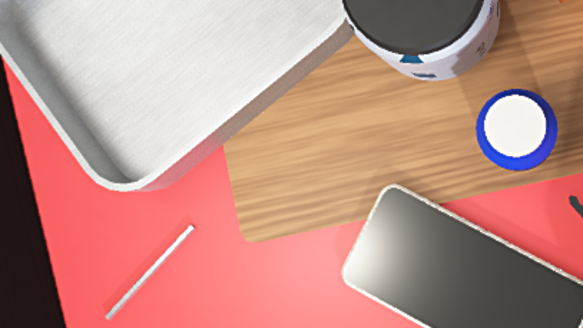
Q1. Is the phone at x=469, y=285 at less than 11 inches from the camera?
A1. no

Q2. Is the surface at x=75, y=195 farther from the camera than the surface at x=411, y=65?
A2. yes

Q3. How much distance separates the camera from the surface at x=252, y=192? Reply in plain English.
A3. Seen from the camera, the surface at x=252, y=192 lies at a depth of 23.2 inches.

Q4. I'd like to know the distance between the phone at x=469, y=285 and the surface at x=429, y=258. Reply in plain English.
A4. Straight-line distance, the phone at x=469, y=285 to the surface at x=429, y=258: 1.1 inches.

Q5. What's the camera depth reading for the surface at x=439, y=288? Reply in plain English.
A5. The camera sees the surface at x=439, y=288 at a depth of 21.7 inches.

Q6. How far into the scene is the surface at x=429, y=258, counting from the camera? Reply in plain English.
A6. Looking through the camera, the surface at x=429, y=258 is about 21.7 inches away.

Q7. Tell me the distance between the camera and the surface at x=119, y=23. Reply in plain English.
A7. The camera is separated from the surface at x=119, y=23 by 24.1 inches.

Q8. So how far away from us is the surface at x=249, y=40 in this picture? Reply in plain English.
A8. The surface at x=249, y=40 appears at a camera distance of 23.2 inches.

